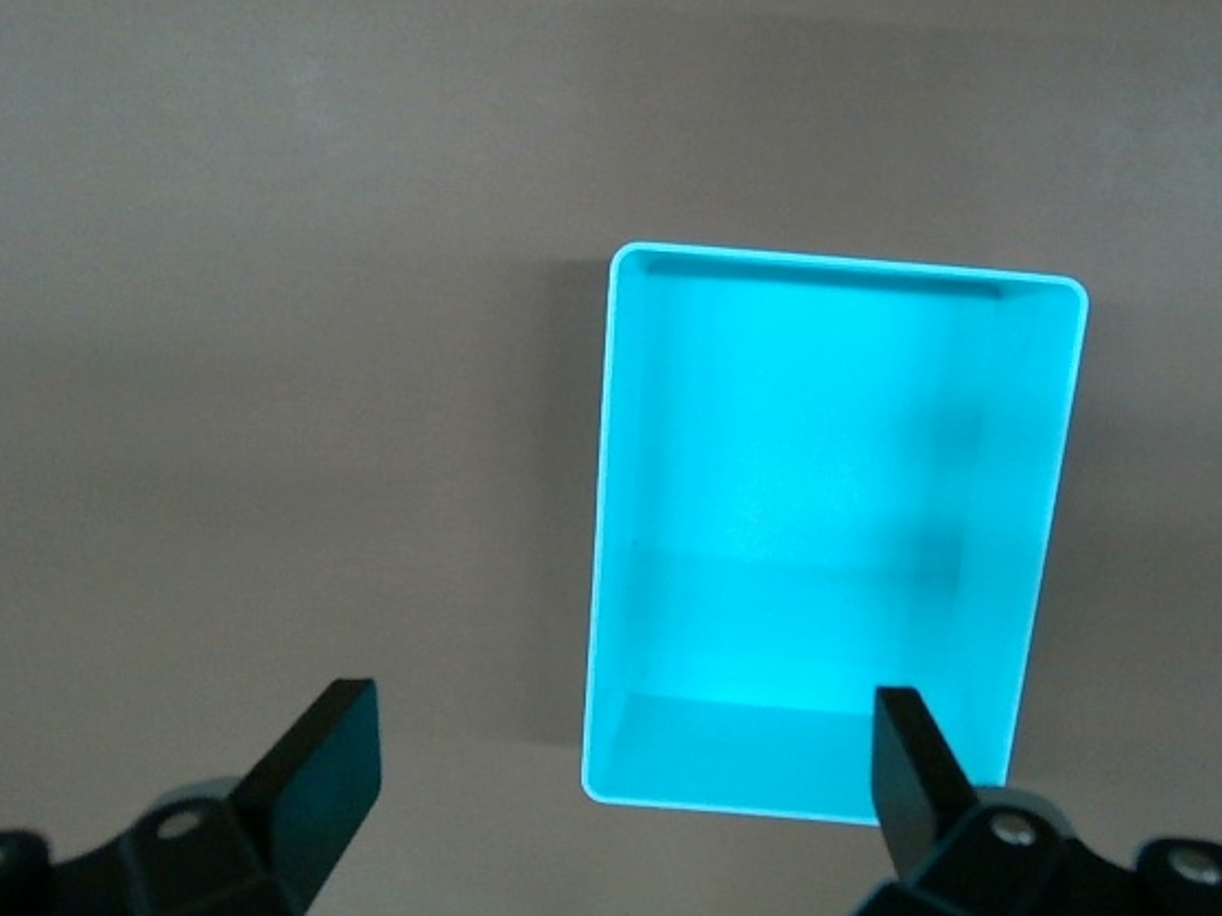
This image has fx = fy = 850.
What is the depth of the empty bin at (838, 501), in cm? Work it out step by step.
Real size: about 32.5 cm
Edge pixels: (806, 817), (851, 259)
Apparent size = sqrt((851 - 806)^2 + (817 - 259)^2) = 560 px
Depth = focal length * real size / apparent size = 850 * 32.5 / 560 = 49.3 cm
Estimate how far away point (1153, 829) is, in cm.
58.3
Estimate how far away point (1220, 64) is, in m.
0.488
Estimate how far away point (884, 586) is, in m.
0.554
